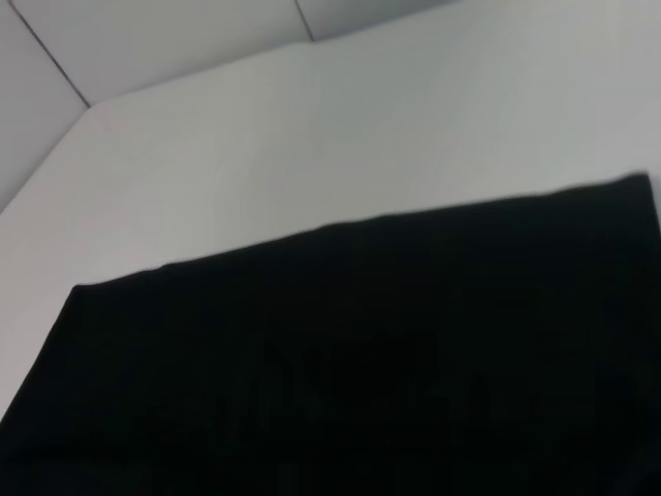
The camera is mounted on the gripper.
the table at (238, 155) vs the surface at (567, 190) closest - The surface at (567, 190).
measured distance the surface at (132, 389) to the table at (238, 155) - 30.9 cm.
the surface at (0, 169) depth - 89.1 cm.
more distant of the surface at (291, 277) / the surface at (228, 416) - The surface at (291, 277).
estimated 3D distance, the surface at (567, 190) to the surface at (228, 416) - 29.0 cm.
